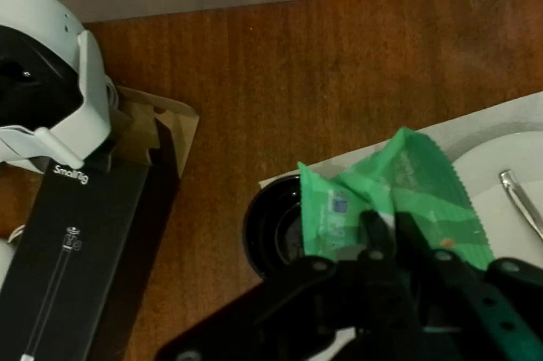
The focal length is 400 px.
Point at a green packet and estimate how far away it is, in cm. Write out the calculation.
Pixel: (404, 180)
Edges: (301, 190), (469, 200)
Size in the image = sqrt((469 - 301)^2 + (200 - 190)^2) = 168 px
Physical size ≈ 7.2 cm
Depth = focal length * physical size / size in the image = 400 * 7.2 / 168 = 17.1 cm
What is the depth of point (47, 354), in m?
0.301
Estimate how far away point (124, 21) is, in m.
0.415
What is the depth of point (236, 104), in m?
0.394
